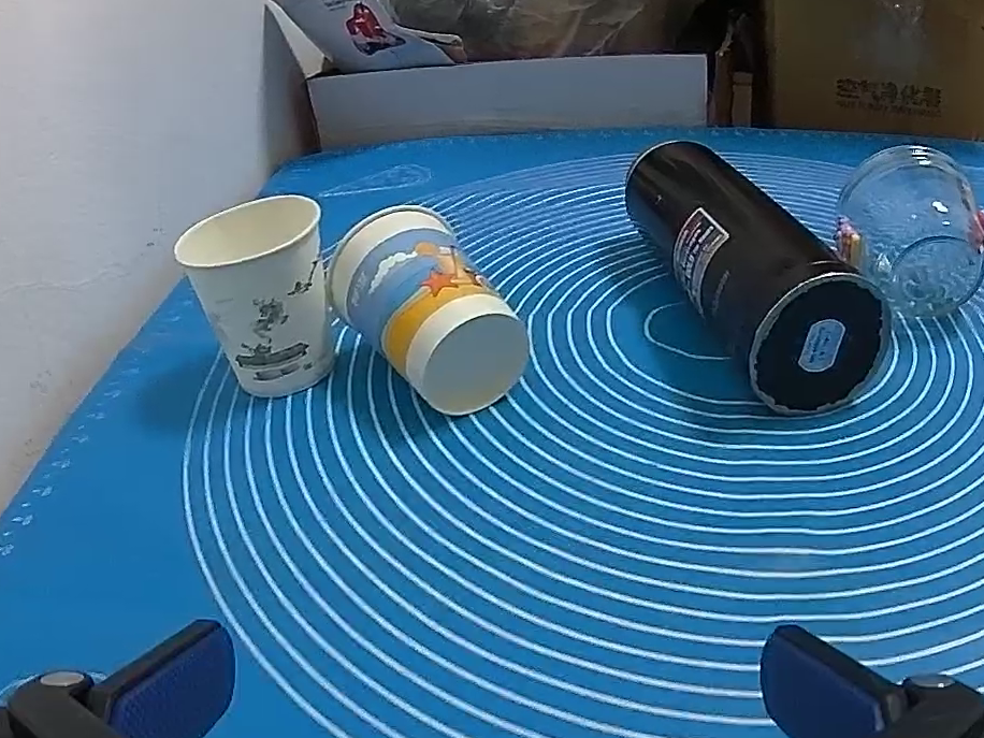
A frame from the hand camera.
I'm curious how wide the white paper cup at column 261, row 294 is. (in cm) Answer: 6 cm.
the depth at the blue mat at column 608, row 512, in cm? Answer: 29 cm.
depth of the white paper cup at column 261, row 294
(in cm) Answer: 33 cm.
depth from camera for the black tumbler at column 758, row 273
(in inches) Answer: 12 in.
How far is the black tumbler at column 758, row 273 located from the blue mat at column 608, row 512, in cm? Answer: 11 cm.
